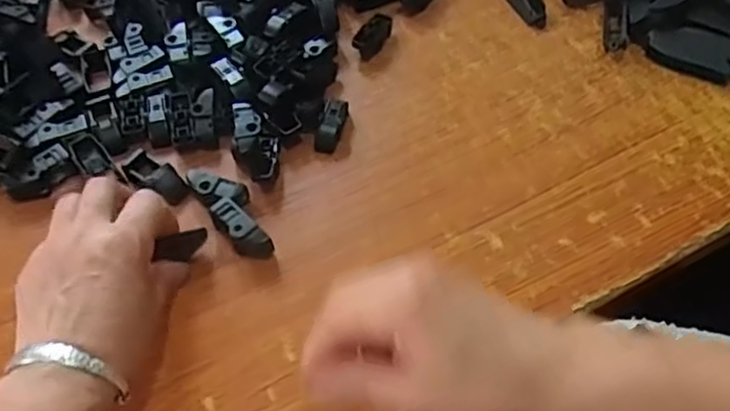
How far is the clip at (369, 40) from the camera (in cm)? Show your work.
Edge pixels: (390, 17), (360, 57)
Real size ≈ 4.3 cm
Size in pixels = √((390 − 360)² + (57 − 17)²) = 50 px
Focal length ≈ 670 px
Depth = focal length × real size / size in pixels = 670 × 4.3 / 50 = 57.6 cm
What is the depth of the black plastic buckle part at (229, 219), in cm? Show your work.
Edge pixels: (203, 170), (261, 258)
Real size ≈ 7.6 cm
Size in pixels = √((261 − 203)² + (258 − 170)²) = 105 px
Depth = focal length × real size / size in pixels = 670 × 7.6 / 105 = 48.5 cm
